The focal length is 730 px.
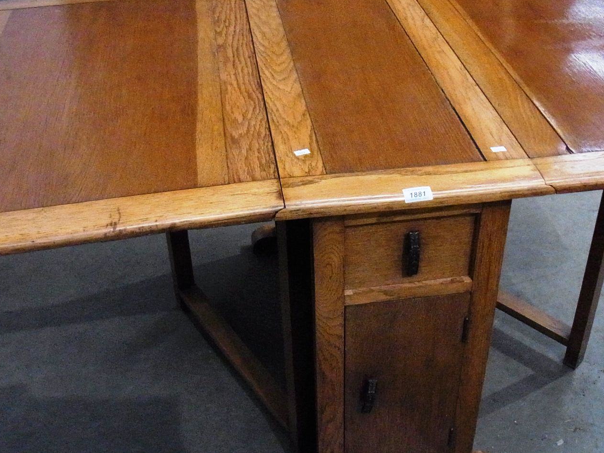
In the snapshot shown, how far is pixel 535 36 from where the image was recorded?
141 cm

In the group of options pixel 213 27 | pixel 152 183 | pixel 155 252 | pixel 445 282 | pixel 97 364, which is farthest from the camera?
pixel 155 252

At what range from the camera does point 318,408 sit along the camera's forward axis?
4.26 feet

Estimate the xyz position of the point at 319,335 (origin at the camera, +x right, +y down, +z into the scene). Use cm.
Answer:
(3, 18, 120)

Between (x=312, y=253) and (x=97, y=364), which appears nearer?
(x=312, y=253)

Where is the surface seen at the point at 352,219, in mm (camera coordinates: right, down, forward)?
(75, -10, 1080)

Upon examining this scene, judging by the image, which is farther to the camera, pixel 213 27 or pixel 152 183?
pixel 213 27

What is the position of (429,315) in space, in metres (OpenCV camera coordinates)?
(0.22, 0.15, 1.22)

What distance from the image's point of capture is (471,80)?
1.26 meters

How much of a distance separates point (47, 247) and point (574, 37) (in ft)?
3.46

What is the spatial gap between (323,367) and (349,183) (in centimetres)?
39

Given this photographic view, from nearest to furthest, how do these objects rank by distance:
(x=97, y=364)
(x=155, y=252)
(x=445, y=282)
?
(x=445, y=282), (x=97, y=364), (x=155, y=252)

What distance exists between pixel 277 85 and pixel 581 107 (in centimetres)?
51

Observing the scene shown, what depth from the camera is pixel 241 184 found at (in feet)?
3.28

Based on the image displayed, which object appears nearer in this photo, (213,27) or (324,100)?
(324,100)

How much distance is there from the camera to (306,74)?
1285 millimetres

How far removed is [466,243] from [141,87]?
609 millimetres

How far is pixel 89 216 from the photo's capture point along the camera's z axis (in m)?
0.95

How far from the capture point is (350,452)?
1384mm

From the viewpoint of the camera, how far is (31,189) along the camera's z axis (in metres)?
1.01

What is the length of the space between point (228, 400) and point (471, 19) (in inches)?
39.7

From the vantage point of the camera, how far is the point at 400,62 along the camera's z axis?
1322mm

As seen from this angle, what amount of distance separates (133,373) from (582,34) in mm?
1272
